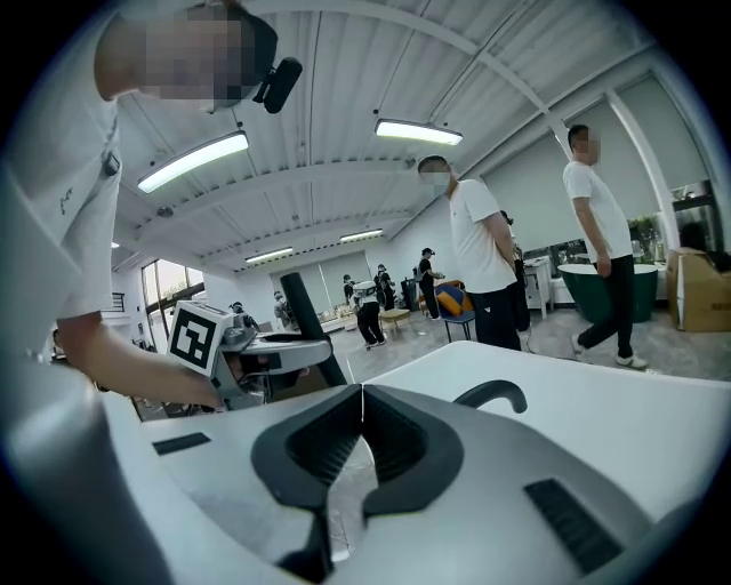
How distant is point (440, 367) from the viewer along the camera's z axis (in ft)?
2.751

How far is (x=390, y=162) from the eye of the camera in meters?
2.171

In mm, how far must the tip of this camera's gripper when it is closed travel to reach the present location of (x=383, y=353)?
2565

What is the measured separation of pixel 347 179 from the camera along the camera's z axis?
242.8 cm

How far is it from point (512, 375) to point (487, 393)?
68.5 centimetres

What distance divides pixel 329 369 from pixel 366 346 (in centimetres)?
284.5

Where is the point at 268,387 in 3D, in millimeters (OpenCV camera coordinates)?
(-145, 136, 221)

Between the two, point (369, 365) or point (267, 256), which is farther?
point (267, 256)

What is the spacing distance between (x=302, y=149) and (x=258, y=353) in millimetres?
2329

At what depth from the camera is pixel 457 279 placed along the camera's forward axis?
11.984 ft

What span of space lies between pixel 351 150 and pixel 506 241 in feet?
7.053

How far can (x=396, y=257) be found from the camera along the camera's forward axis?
4.890m

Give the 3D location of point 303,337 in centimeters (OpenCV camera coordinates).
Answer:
(-8.6, 5.6, 22.6)

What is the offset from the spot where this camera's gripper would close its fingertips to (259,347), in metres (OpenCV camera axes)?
(-0.119, 0.008, 0.076)

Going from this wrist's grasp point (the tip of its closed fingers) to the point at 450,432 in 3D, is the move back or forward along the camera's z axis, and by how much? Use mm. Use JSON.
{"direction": "back", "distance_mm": 50}

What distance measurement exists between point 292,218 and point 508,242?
3.408 meters

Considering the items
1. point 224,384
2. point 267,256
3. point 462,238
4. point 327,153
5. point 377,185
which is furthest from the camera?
point 267,256

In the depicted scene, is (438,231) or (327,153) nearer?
(327,153)

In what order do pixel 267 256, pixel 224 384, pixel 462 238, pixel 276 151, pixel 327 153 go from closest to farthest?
pixel 224 384, pixel 462 238, pixel 276 151, pixel 327 153, pixel 267 256

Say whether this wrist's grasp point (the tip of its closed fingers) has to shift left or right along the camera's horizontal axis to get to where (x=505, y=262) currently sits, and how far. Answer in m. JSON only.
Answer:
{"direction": "right", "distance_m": 0.712}

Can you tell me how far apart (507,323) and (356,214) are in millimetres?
3684

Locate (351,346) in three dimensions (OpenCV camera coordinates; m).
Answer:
(-0.289, 0.973, 3.259)

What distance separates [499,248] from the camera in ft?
2.352

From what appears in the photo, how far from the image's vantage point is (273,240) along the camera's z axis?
3371mm

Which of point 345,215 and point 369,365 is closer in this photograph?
point 369,365

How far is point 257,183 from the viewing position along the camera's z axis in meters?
1.702

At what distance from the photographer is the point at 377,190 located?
9.656 ft
